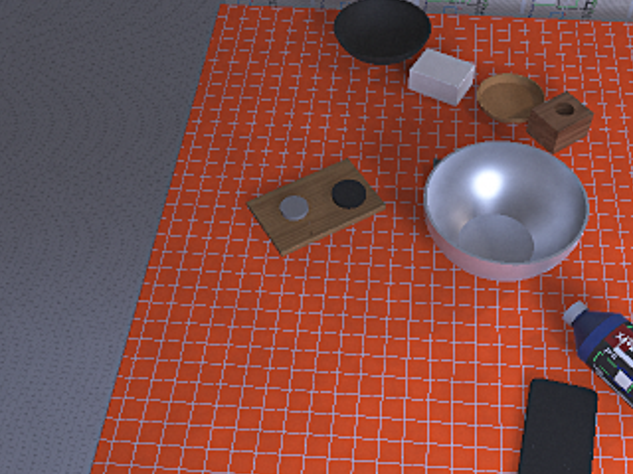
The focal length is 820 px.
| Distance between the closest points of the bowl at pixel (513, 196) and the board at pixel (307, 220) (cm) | 7.4 |
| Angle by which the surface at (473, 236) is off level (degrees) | 0 |
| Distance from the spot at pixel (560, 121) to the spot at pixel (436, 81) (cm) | 19.2 |
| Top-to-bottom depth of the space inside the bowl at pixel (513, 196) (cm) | 8.6 |
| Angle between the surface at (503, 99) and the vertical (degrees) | 90 |
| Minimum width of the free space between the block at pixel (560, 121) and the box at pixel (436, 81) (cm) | 11.1 |
